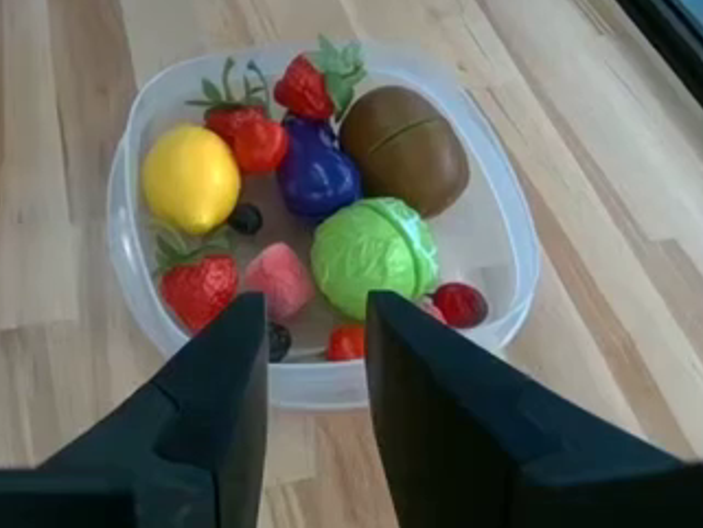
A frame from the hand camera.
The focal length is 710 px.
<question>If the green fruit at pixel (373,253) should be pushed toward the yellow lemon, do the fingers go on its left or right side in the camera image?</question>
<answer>right</answer>
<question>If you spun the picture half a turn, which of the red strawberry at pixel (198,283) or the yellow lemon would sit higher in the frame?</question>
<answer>the red strawberry</answer>
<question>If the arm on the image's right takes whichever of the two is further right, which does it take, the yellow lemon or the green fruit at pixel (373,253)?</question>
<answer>the green fruit</answer>
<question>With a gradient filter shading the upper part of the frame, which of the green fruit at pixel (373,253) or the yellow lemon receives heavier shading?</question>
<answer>the yellow lemon</answer>
